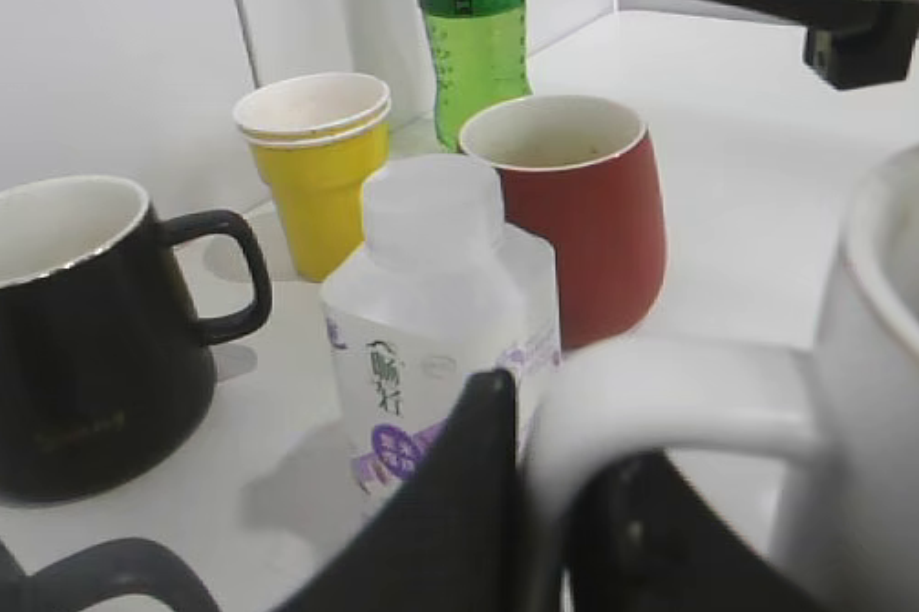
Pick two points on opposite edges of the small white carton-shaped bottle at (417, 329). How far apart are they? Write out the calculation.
Actual size ≈ 6.5 cm
Opposite edges: (329, 345), (555, 306)
Size in the image = √((555 − 329)² + (345 − 306)²) = 229 px
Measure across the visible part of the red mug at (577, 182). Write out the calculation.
Actual size ≈ 10.8 cm
Opposite edges: (533, 96), (645, 315)
Size in the image = √((645 − 533)² + (315 − 96)²) = 246 px
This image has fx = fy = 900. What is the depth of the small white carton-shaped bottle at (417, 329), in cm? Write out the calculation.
Distance from the camera = focal length × actual size ÷ size in the image = 900 × 6.5 ÷ 229 = 25.5 cm
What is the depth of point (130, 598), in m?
0.276
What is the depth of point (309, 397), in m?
0.355
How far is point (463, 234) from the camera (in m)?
0.240
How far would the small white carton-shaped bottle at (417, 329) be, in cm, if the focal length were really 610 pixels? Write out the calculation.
Distance from the camera = focal length × actual size ÷ size in the image = 610 × 6.5 ÷ 229 = 17.3 cm
